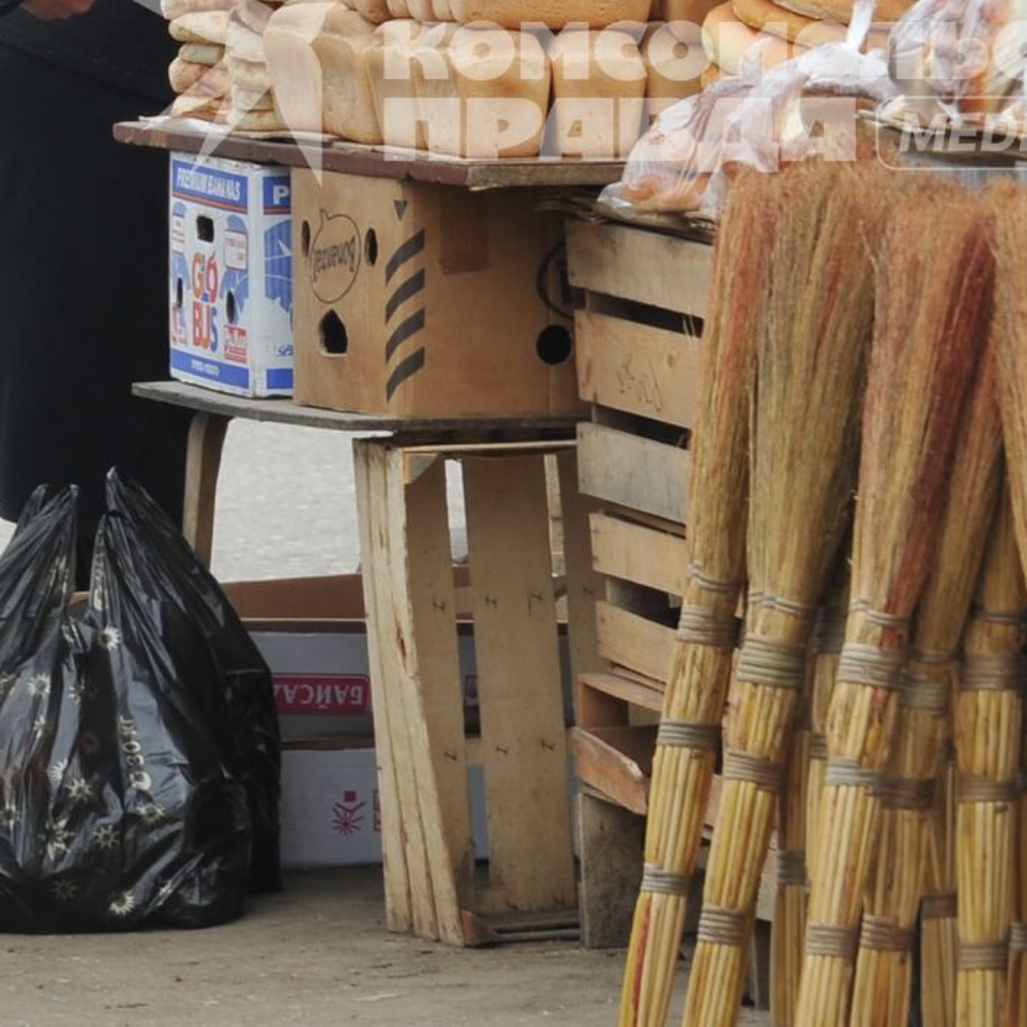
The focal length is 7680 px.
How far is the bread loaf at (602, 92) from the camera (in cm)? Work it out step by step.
Opposite edges: (595, 28), (595, 159)
Actual span ≈ 15.9 cm
Span in pixels = 159 - 28 = 131 px
Distance from the camera = focal length · actual span / span in pixels = 7680 · 15.9 / 131 = 932.2 cm
